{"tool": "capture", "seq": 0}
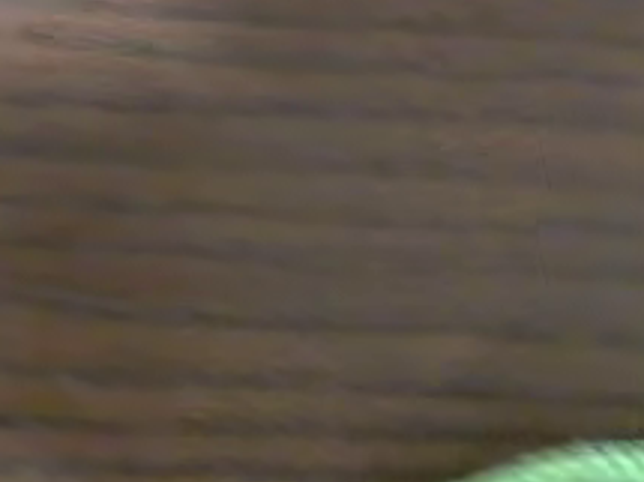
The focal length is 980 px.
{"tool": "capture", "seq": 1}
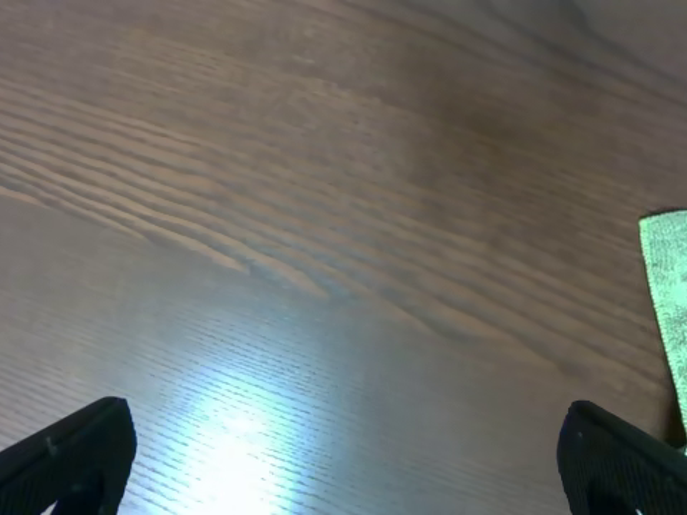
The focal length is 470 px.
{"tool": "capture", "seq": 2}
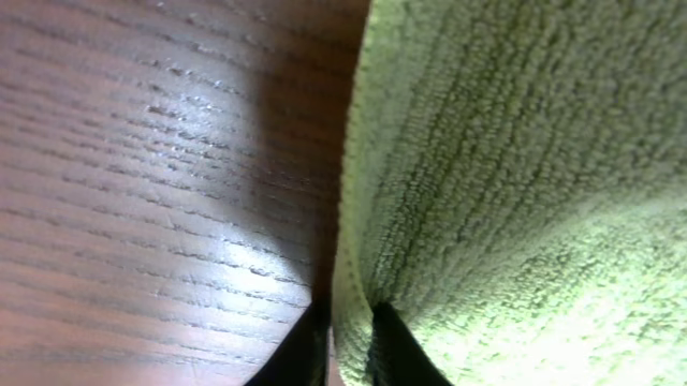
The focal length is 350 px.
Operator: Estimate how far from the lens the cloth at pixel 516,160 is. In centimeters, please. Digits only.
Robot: 7.2
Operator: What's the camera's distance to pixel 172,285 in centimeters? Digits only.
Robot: 8.8
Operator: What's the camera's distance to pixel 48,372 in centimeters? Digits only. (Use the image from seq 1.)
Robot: 32.6
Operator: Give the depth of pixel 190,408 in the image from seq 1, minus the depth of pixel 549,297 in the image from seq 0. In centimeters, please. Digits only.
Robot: 19.7
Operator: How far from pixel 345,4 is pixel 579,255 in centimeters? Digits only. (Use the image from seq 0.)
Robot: 4.2
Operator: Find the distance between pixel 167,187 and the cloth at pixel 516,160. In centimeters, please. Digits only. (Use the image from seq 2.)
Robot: 7.3
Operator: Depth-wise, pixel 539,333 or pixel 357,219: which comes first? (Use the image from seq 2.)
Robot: pixel 357,219
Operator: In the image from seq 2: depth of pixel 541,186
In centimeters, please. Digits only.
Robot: 7.4
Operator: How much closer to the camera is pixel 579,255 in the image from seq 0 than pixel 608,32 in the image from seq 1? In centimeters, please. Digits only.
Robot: 19.1
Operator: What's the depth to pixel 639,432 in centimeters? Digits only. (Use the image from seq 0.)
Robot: 12.7
